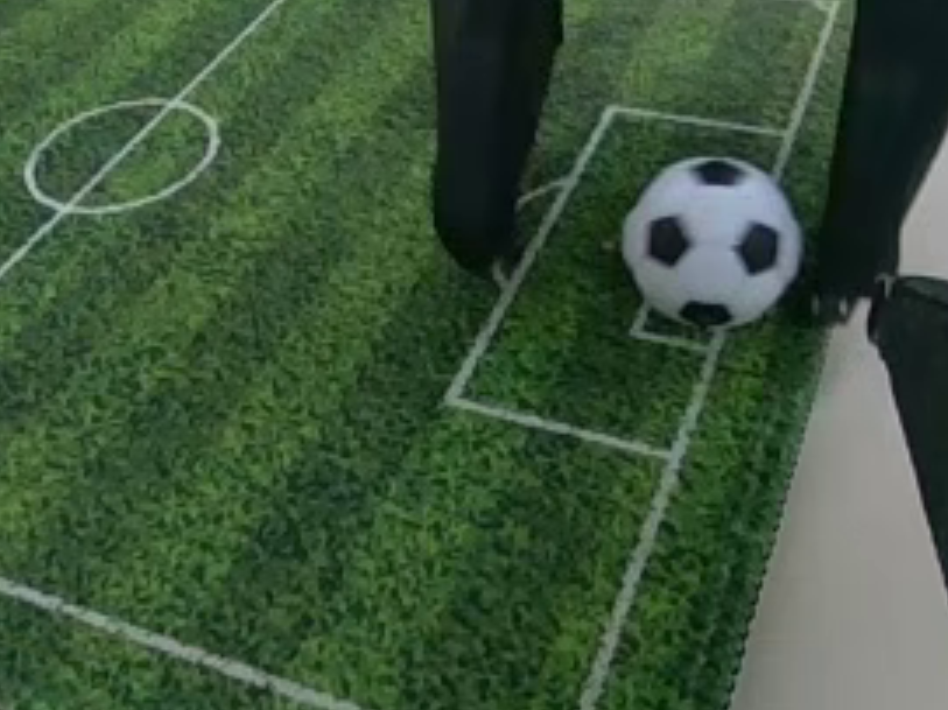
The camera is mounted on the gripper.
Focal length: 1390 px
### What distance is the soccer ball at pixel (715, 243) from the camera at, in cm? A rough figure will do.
18 centimetres

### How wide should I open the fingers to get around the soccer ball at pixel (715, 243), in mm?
23 millimetres

